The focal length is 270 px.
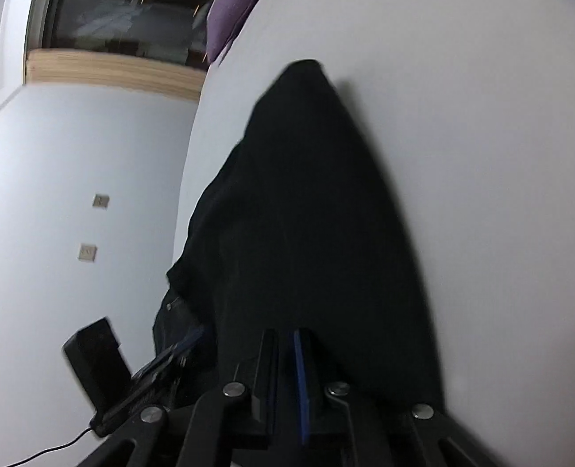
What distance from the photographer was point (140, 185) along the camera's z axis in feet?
5.188

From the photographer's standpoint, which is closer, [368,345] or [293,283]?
[368,345]

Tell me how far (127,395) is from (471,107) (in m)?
0.323

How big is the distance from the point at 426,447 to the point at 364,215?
0.092 meters

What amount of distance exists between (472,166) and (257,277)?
0.432ft

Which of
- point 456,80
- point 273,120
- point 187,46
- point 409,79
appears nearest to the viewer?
point 456,80

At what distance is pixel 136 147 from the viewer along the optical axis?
173.1 cm

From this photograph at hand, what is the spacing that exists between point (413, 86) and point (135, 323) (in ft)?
4.674

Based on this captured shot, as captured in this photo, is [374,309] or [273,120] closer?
[374,309]

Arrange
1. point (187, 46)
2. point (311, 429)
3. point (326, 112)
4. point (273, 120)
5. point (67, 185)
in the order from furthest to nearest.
point (187, 46) > point (67, 185) > point (273, 120) > point (326, 112) > point (311, 429)

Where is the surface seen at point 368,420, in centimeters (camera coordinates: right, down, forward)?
(2.5, 5.5, 6.5)

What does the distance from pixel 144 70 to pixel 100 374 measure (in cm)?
266.0

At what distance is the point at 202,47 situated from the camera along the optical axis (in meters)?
2.526

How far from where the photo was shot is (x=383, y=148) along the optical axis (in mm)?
121

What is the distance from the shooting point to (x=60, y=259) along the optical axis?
1090mm

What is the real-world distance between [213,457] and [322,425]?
0.034 m

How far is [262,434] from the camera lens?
62mm

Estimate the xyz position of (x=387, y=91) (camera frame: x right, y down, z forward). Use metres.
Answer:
(0.051, -0.075, 0.120)

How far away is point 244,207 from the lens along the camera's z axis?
0.635 feet

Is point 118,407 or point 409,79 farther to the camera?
point 118,407

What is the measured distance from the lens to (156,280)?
1326 mm

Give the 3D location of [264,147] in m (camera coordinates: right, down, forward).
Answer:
(-0.015, -0.056, 0.169)

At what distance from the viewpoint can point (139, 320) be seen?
1.174 meters
